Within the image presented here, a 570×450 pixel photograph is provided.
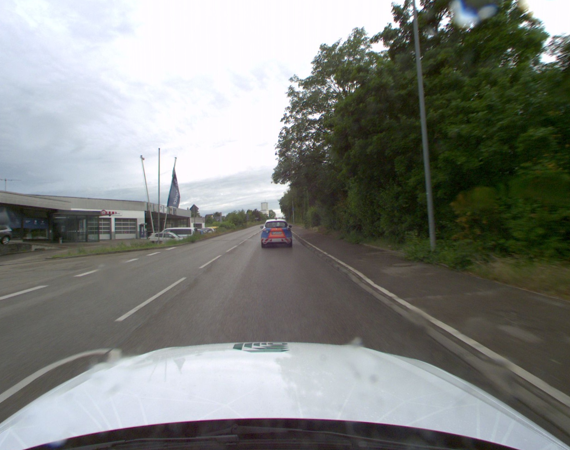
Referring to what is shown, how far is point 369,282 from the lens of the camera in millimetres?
7712

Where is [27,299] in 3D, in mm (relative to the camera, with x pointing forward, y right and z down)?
(6525, -5382, 1536)

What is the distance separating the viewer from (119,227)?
1801 inches

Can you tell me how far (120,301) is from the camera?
6.30 m

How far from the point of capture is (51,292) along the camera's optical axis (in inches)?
283

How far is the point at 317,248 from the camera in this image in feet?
51.8

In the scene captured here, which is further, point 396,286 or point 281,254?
point 281,254

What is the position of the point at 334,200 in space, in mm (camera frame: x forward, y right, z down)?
(25611, 3662, -1833)

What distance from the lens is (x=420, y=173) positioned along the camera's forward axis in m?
11.2

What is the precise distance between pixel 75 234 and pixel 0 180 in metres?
9.92

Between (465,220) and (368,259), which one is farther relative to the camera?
(368,259)

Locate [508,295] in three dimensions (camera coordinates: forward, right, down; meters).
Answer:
(5.97, 3.71, 1.16)

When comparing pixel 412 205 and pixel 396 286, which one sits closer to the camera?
pixel 396 286

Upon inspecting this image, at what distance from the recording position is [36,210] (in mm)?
33559

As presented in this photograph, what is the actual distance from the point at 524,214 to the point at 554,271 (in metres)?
1.73

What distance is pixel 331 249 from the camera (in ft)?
48.8

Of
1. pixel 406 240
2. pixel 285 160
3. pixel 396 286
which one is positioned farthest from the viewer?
pixel 285 160

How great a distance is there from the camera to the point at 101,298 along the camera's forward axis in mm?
6476

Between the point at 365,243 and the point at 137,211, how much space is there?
40972mm

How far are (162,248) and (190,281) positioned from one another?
1224cm

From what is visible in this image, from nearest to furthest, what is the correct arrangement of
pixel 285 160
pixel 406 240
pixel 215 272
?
pixel 215 272
pixel 406 240
pixel 285 160

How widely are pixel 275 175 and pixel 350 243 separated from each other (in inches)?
345

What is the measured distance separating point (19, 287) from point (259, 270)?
6.26m
